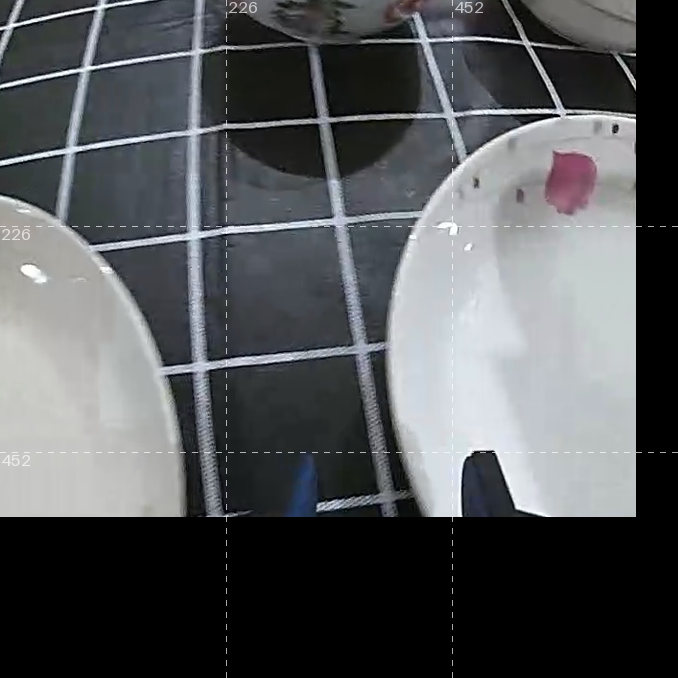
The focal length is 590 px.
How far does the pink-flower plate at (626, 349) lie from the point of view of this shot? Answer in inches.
6.9 inches.
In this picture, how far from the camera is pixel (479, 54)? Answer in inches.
9.7 inches.
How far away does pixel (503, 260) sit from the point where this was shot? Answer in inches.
7.1 inches.
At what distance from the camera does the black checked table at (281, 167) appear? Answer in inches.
8.3 inches.
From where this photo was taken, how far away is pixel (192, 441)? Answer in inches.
6.4 inches.
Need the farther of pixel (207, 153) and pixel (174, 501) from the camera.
Pixel (207, 153).
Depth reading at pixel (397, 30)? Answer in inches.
9.9 inches.
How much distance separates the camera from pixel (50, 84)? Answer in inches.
9.1 inches.
